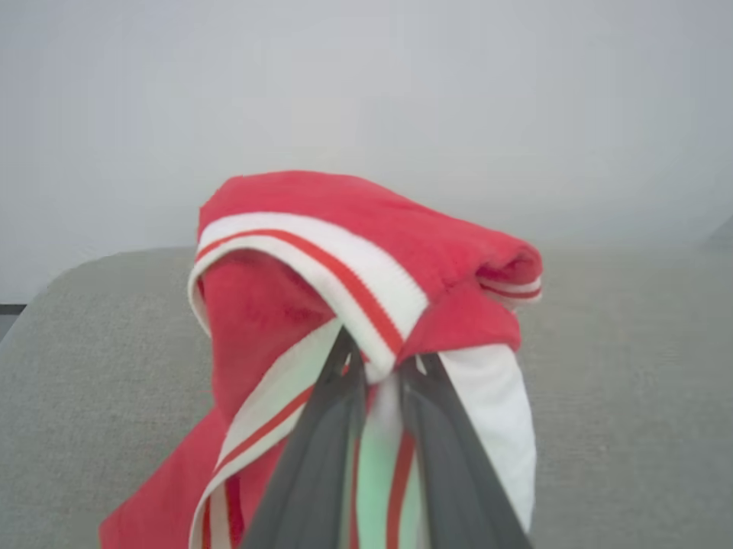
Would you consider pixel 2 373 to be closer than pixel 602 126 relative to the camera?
Yes

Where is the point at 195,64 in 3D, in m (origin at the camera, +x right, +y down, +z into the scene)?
(-0.169, -0.209, 0.371)

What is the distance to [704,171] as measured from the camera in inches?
18.42

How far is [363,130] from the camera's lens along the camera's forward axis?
1.421ft

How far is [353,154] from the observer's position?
0.46 meters

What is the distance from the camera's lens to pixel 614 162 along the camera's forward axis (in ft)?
1.52

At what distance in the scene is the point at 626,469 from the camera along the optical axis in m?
0.24

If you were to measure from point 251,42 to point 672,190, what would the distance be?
0.57m

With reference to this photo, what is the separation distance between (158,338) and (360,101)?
0.30 meters

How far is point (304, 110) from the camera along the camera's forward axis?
41.4 cm

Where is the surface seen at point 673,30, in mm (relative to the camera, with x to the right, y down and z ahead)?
(313, -250, 345)

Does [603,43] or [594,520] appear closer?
[594,520]

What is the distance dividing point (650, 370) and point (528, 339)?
10.0 cm

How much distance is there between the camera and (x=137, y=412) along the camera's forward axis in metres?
0.27

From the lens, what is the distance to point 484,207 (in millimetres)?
521

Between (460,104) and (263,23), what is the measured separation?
0.22 meters

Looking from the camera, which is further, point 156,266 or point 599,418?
point 156,266
